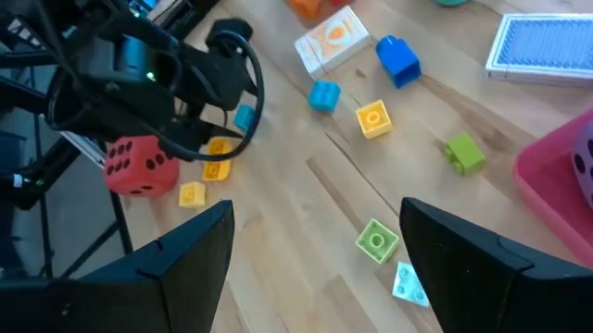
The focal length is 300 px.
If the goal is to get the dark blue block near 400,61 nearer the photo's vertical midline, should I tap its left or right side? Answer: right
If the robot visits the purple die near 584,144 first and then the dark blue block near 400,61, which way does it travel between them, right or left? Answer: left
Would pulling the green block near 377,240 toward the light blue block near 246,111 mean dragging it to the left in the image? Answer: yes
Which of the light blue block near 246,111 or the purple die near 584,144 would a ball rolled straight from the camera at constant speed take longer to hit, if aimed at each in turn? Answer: the light blue block
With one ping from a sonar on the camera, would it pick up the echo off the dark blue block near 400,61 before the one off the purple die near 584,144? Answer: no
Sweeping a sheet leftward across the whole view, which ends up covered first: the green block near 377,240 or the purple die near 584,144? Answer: the purple die
